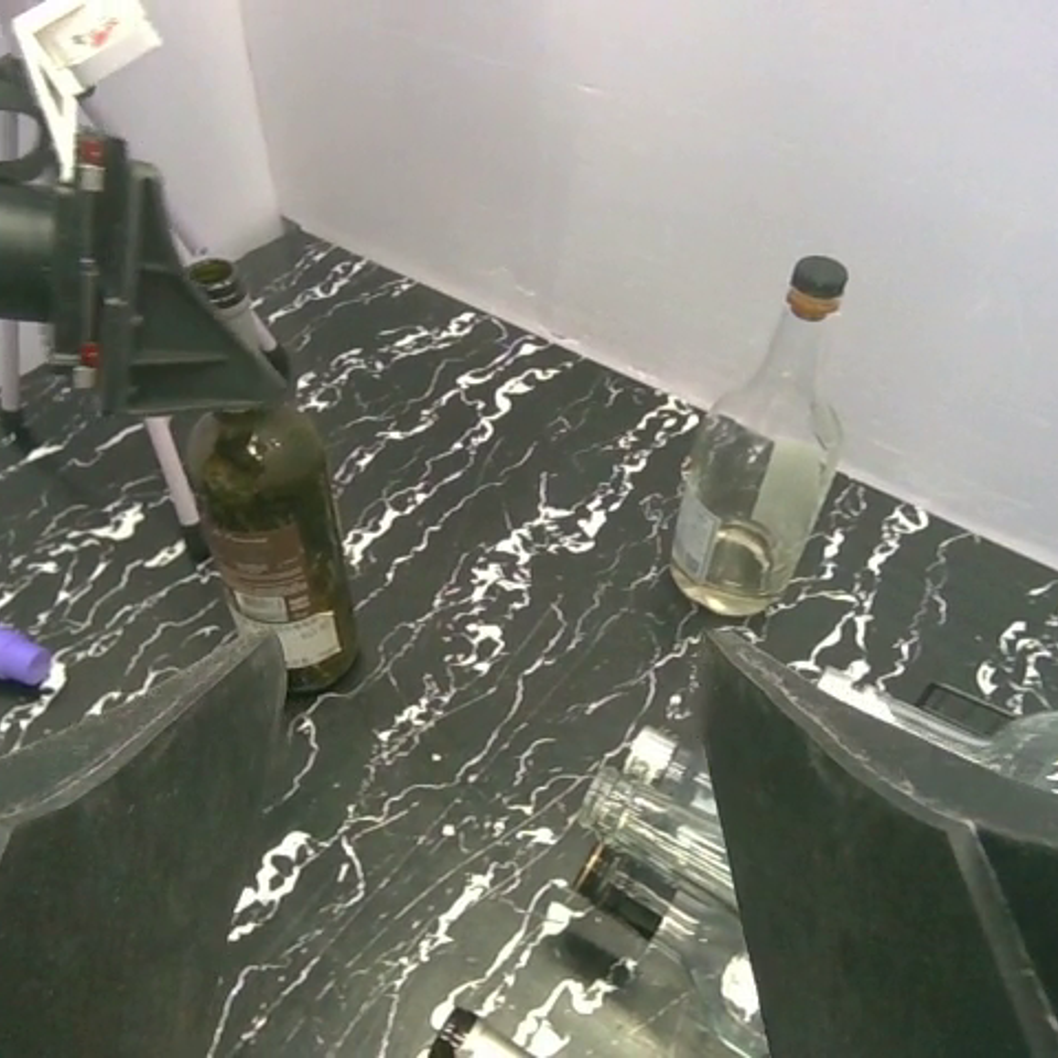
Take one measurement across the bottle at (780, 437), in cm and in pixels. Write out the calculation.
Physical span ≈ 8.2 cm
Edges: (711, 410), (836, 460)
Span in the image = √((836 - 711)² + (460 - 410)²) = 135 px
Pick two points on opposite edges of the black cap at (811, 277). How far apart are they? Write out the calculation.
Physical span ≈ 2.9 cm
Edges: (792, 277), (847, 277)
Span in the image = 847 - 792 = 55 px
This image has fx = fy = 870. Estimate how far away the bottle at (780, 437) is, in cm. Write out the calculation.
Depth = focal length × physical span / span in the image = 870 × 8.2 / 135 = 52.8 cm
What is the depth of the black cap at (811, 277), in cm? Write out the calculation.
Depth = focal length × physical span / span in the image = 870 × 2.9 / 55 = 45.9 cm
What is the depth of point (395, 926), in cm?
47.4
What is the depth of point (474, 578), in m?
0.646
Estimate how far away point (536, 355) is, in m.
0.836
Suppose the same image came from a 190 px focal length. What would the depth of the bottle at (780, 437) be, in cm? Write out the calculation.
Depth = focal length × physical span / span in the image = 190 × 8.2 / 135 = 11.5 cm
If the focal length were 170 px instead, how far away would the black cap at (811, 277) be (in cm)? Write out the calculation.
Depth = focal length × physical span / span in the image = 170 × 2.9 / 55 = 9.0 cm
